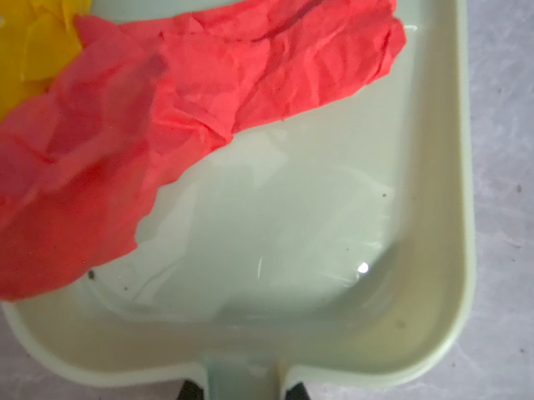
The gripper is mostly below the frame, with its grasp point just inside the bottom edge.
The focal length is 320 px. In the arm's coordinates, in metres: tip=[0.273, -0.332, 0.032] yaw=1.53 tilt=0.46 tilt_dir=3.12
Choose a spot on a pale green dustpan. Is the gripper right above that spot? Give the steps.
Pale green dustpan: pixel (300, 267)
Spot straight below the gripper: (239, 383)
Offset right in the picture ≈ 0.019 m
Offset up in the picture ≈ 0.029 m
Picture right, in the arm's axes = (cos(yaw), sin(yaw)) = (cos(1.53), sin(1.53)) = (0.041, 0.999)
Picture up, in the arm's axes = (-sin(yaw), cos(yaw)) = (-0.999, 0.041)
Move = offset right · picture right + offset up · picture up = 0.019 · (0.041, 0.999) + 0.029 · (-0.999, 0.041) = (-0.028, 0.020) m
Goal = tip + move = (0.273, -0.332) + (-0.028, 0.020) = (0.245, -0.312) m
Distance to move = √((-0.028)² + 0.020²) = 0.034 m
Lined up (within 0.02 m)? 0.034 ≥ 0.02, so no
